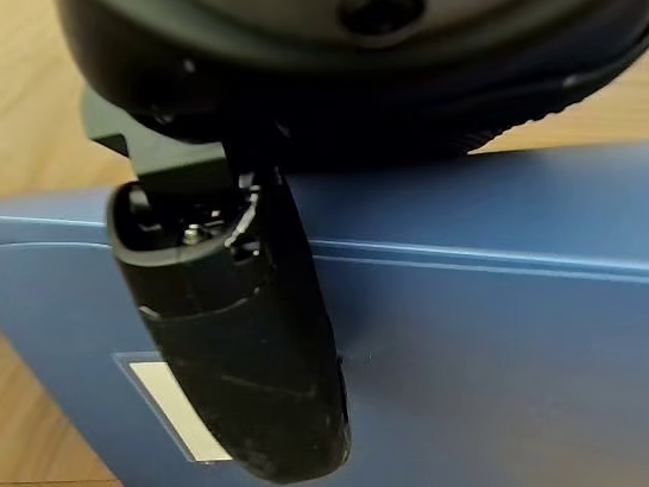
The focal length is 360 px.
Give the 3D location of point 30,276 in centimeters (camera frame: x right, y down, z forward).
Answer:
(-7.5, 0.9, 9.4)

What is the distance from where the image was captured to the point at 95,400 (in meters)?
0.124

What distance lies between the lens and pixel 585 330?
0.077 m

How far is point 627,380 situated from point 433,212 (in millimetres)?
67

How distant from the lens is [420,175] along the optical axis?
0.084m

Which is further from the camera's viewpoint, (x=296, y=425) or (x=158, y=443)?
(x=158, y=443)

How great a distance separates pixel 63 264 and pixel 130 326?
0.023m

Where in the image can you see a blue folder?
(525, 360)

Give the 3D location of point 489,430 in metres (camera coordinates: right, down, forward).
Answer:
(0.050, 0.057, 0.105)

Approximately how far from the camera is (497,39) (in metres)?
0.046

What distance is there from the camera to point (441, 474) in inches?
4.98

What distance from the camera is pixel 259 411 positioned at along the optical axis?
0.212 ft

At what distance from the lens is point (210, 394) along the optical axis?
2.46 inches

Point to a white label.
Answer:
(175, 412)

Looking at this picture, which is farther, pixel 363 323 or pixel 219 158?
pixel 363 323

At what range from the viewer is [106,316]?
9.8 centimetres

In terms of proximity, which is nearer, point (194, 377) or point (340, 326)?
point (194, 377)

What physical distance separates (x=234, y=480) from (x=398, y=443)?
0.267 ft

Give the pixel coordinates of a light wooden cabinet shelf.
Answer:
(14, 109)
